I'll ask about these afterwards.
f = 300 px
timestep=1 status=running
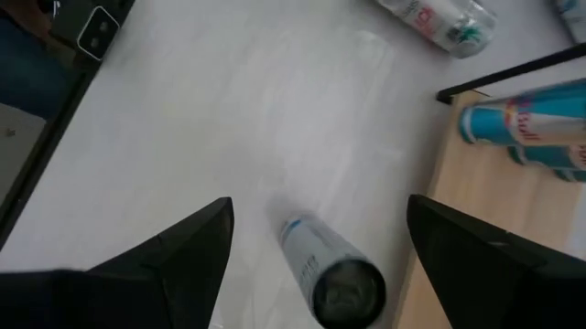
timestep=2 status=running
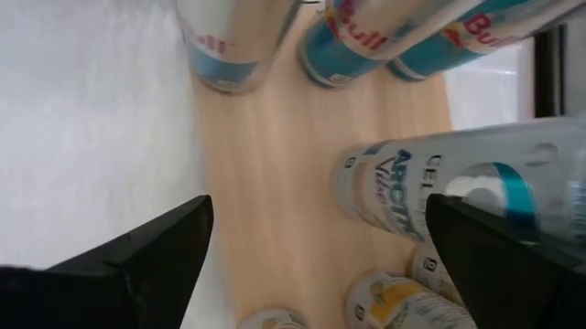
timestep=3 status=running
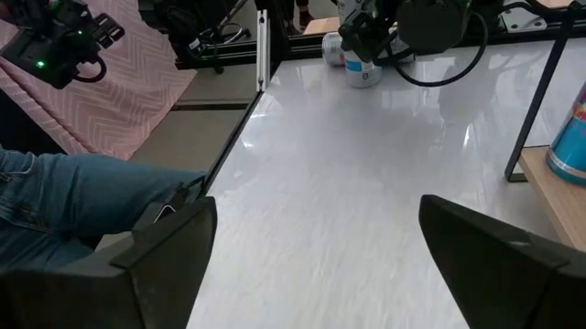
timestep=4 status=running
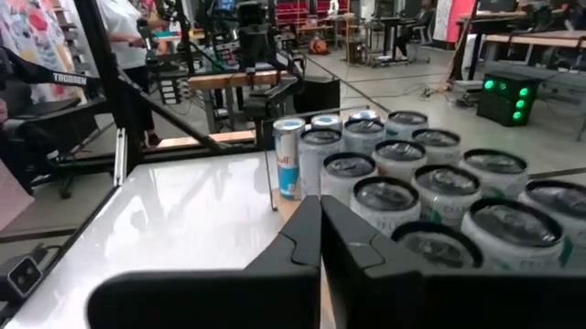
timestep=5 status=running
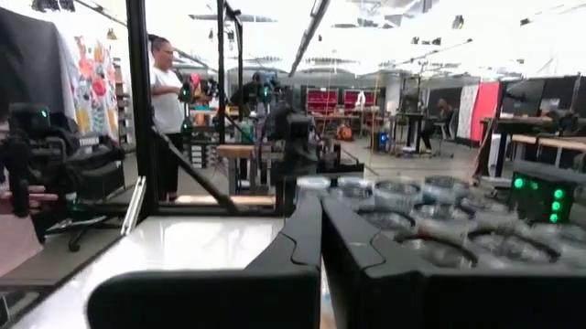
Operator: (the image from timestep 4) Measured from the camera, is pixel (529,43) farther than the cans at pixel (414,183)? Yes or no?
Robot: Yes.
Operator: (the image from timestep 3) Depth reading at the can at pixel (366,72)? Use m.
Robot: Approx. 0.478 metres.
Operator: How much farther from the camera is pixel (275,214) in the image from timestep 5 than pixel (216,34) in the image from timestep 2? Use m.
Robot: 0.683 metres.
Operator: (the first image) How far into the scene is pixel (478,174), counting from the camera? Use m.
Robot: Approx. 0.343 metres.
